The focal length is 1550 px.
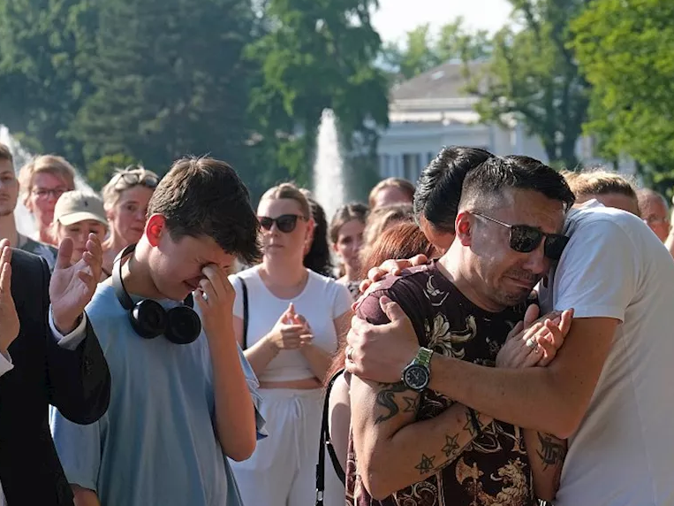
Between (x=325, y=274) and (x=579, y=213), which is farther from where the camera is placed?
(x=325, y=274)

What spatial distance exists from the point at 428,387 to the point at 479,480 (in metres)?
0.31

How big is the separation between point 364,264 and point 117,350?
56.7 inches

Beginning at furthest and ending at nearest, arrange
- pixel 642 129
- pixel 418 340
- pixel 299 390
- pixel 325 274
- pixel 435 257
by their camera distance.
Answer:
pixel 642 129 > pixel 325 274 > pixel 299 390 > pixel 435 257 > pixel 418 340

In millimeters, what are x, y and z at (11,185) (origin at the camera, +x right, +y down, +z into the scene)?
(-1693, -352, 8001)

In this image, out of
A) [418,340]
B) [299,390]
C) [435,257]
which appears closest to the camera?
[418,340]

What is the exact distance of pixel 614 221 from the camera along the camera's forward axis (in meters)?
4.08

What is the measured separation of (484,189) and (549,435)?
68 centimetres

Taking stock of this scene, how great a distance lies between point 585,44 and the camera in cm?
4734

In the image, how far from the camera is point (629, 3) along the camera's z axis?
141ft

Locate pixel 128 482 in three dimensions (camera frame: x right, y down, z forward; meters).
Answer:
(-0.61, 0.67, 4.48)

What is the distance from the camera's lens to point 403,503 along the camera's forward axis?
4066mm

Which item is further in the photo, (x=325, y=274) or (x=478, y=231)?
(x=325, y=274)

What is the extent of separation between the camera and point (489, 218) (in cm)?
401

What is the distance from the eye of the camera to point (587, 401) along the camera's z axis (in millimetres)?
3998

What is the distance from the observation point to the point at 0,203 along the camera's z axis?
7894 millimetres

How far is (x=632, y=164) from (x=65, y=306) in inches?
2658

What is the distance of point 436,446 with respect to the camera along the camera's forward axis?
3951 millimetres

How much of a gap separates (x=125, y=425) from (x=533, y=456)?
47.0 inches

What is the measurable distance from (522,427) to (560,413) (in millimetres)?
150

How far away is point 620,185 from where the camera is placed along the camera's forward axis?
17.6 ft

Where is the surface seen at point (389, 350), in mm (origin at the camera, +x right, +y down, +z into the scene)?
(133, 249, 3965)
